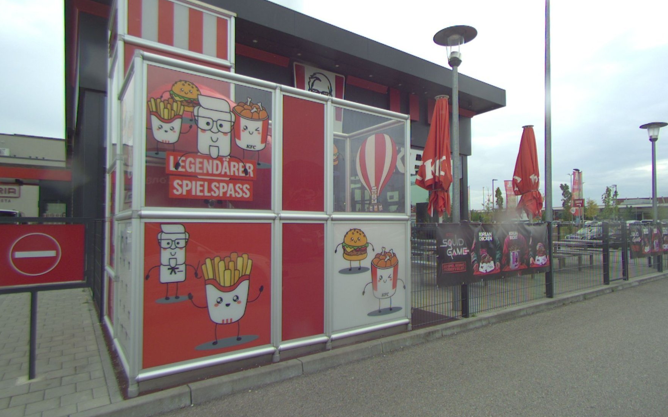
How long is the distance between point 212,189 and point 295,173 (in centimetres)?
84

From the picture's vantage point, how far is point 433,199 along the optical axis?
9181 mm

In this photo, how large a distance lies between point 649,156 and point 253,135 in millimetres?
12527

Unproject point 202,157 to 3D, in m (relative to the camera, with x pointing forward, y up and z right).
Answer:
(3.21, 0.42, -1.13)

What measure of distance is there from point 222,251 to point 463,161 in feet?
48.6

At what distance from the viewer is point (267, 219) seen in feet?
11.5

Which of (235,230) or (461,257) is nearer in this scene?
(235,230)

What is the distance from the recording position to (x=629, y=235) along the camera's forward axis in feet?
29.5

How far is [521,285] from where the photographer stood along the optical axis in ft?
24.4

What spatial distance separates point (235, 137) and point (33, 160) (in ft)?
134

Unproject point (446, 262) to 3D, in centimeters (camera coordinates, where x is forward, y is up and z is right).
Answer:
(496, -69, 149)

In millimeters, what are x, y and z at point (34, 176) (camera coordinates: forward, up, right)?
(15184, 1250, -12266)

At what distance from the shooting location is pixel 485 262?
5444 mm

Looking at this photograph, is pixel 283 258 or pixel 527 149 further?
pixel 527 149

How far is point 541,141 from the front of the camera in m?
7.04

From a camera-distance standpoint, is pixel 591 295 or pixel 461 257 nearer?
pixel 461 257

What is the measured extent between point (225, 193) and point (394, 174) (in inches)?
83.0

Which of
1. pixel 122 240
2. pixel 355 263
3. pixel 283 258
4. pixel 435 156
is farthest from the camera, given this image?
pixel 435 156

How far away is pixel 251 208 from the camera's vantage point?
377cm

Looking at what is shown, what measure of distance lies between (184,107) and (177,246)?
111 cm

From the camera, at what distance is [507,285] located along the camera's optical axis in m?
7.28

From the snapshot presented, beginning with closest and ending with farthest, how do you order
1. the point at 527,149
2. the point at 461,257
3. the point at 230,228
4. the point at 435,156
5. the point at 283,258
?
1. the point at 230,228
2. the point at 283,258
3. the point at 461,257
4. the point at 435,156
5. the point at 527,149

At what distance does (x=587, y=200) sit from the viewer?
2510 inches
